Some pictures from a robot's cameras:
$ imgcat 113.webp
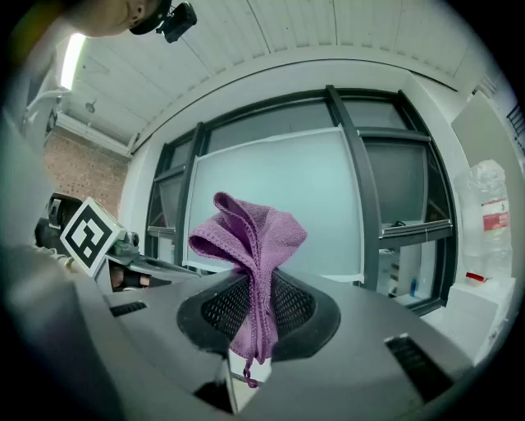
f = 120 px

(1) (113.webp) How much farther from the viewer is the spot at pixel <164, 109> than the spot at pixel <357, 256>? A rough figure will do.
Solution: 20 inches
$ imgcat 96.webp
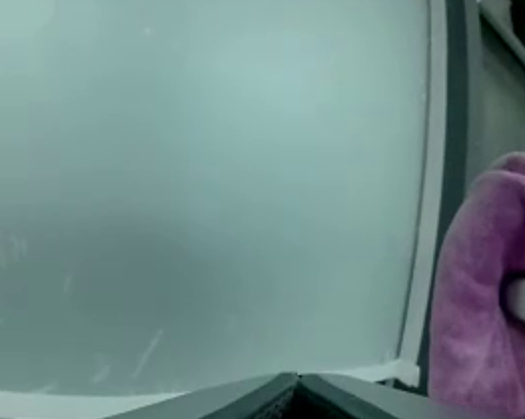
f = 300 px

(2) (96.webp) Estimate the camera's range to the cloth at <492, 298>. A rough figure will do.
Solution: 5 inches
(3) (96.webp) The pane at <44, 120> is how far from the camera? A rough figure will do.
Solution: 15 inches
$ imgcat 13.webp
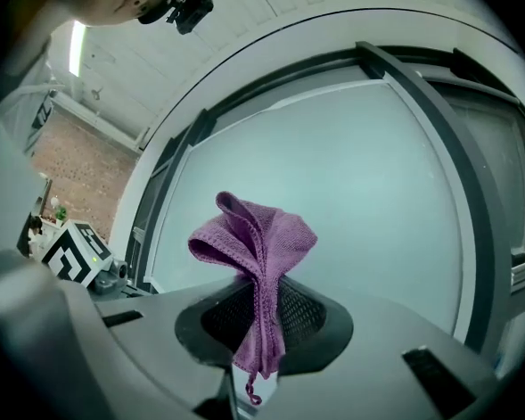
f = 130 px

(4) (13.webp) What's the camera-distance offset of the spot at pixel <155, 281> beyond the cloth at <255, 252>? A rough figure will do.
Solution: 28 inches
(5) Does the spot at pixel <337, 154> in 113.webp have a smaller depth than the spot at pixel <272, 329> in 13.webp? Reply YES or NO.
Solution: NO
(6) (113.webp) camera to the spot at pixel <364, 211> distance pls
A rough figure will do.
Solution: 26 inches
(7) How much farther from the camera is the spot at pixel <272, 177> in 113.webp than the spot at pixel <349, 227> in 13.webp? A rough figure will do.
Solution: 28 inches
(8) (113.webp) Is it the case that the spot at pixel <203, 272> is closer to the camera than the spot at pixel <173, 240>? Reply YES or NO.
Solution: YES
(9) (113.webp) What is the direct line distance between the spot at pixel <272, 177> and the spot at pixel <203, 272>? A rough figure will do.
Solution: 45 inches
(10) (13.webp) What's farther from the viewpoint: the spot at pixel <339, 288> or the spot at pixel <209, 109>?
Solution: the spot at pixel <209, 109>
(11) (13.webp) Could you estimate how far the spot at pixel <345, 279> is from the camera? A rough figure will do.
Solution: 11 inches
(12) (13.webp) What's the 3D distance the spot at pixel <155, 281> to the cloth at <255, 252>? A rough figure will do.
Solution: 47 inches
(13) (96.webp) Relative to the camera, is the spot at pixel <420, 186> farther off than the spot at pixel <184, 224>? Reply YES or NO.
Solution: YES
